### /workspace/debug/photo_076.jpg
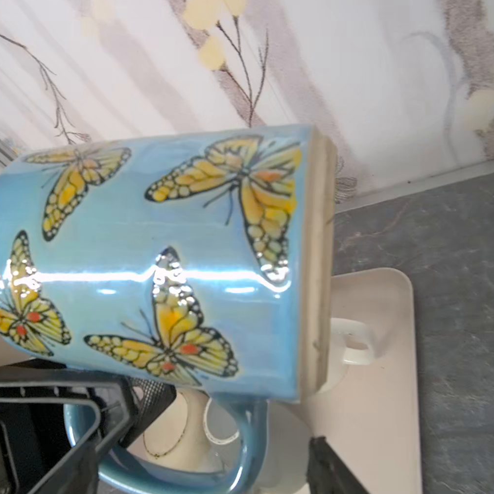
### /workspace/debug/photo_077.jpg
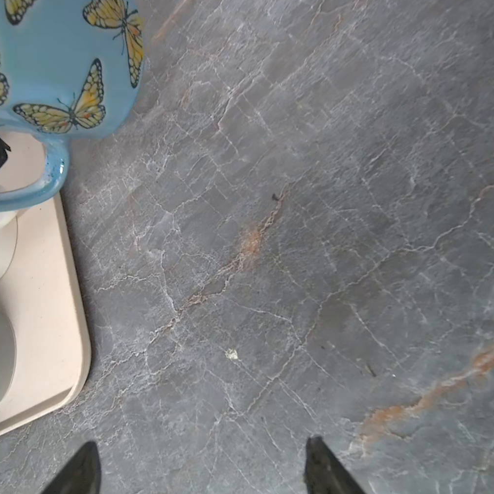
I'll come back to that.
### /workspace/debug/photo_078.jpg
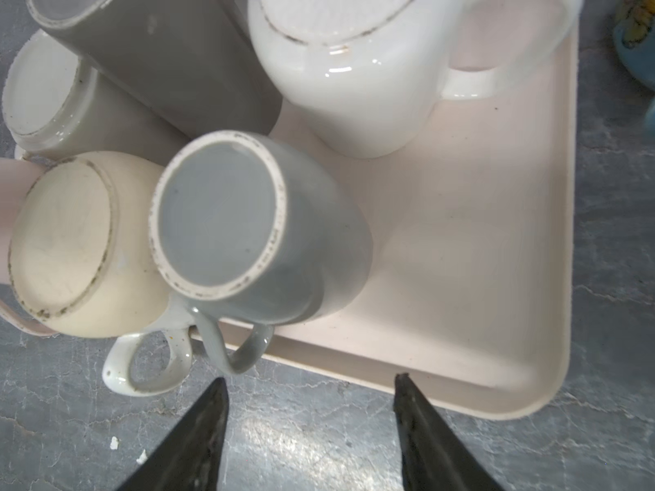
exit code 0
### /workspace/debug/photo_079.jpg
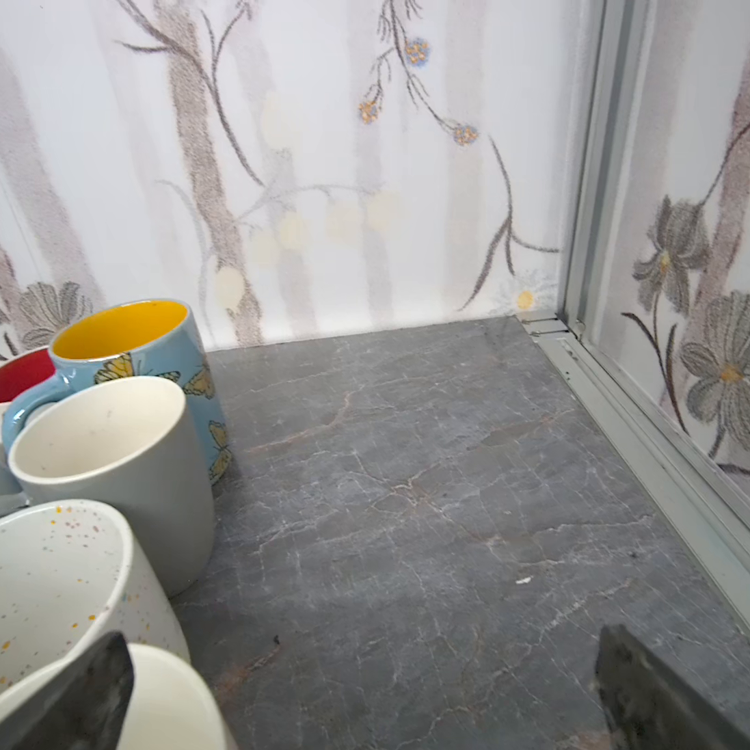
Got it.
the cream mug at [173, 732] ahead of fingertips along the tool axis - 0.4 inches
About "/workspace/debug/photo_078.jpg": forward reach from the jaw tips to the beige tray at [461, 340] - 1.9 inches
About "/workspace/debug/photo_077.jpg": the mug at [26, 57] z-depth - 5.0 inches
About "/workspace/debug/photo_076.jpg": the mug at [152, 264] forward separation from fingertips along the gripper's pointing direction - 0.7 inches
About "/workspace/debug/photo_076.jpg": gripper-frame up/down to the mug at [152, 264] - 2.0 inches up
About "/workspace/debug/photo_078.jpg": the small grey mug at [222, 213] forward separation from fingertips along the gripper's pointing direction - 0.8 inches
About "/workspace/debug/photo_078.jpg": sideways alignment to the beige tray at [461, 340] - 3.3 inches to the right
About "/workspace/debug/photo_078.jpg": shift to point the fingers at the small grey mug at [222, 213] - 1.1 inches to the left, 2.1 inches up
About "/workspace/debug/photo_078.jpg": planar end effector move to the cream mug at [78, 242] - 3.8 inches to the left, 1.3 inches up
